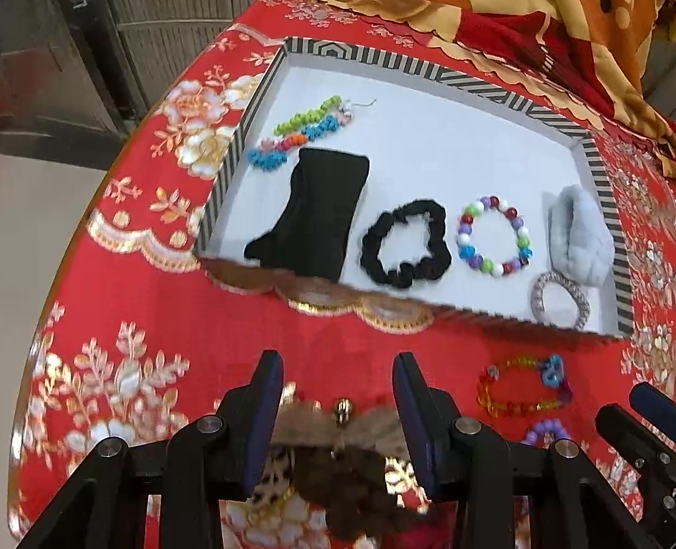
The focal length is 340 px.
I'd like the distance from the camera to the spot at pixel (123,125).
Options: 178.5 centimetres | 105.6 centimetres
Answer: 105.6 centimetres
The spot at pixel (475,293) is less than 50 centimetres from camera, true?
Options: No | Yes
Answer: Yes
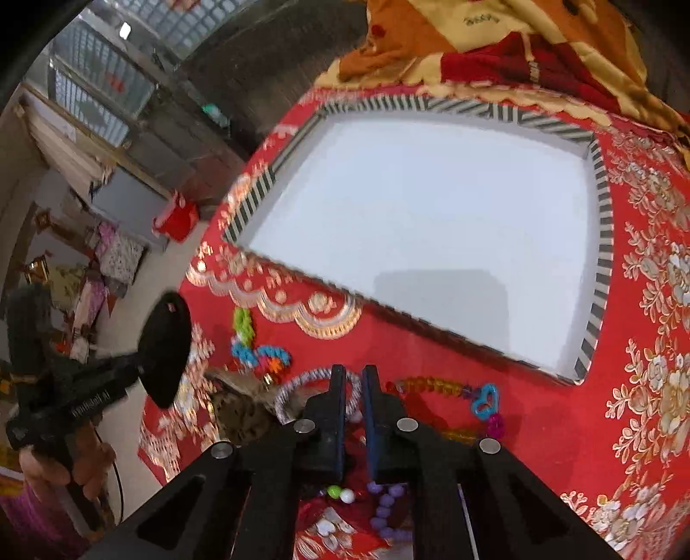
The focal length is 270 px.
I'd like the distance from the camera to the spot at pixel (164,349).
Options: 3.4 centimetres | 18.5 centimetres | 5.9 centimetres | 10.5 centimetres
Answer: 18.5 centimetres
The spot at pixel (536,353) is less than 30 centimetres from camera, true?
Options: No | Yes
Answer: Yes
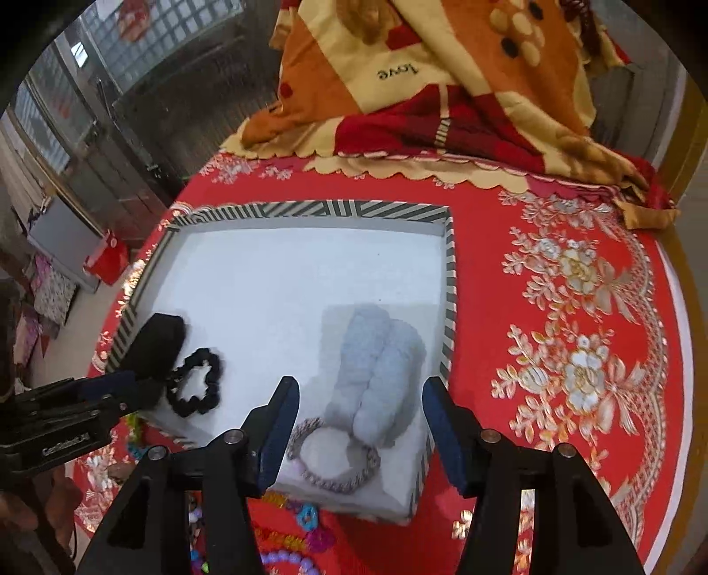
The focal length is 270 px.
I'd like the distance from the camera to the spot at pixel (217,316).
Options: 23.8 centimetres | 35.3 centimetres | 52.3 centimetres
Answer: 23.8 centimetres
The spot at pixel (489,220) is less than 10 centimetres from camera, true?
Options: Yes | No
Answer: No
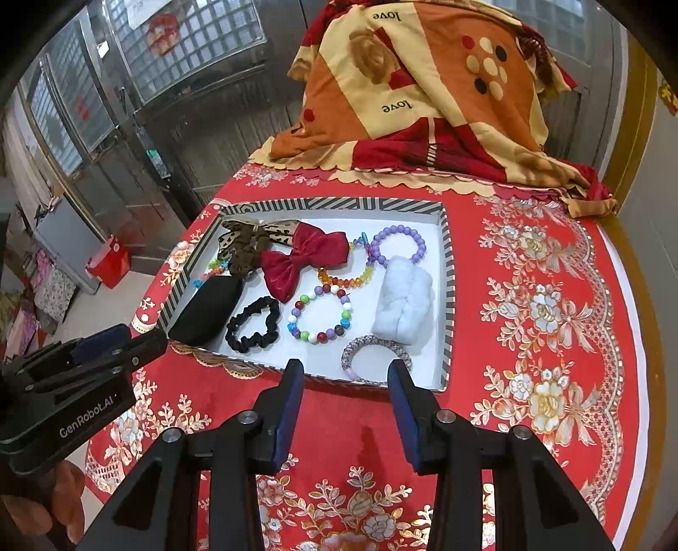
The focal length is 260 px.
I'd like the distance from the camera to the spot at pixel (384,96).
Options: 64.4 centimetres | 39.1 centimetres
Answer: 39.1 centimetres
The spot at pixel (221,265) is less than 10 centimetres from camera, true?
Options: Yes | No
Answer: No
